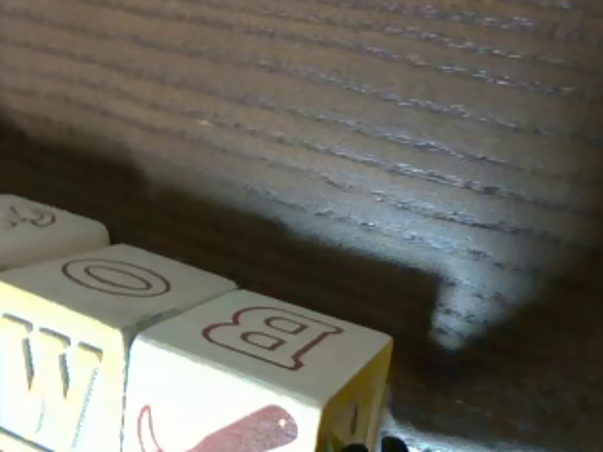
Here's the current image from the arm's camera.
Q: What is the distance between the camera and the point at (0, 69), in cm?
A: 13 cm
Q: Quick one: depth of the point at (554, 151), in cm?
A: 9 cm
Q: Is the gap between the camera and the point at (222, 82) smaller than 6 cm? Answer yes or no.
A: no
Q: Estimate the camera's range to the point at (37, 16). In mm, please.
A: 126 mm
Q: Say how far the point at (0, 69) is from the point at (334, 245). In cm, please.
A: 8 cm
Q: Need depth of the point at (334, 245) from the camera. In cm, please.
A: 10 cm
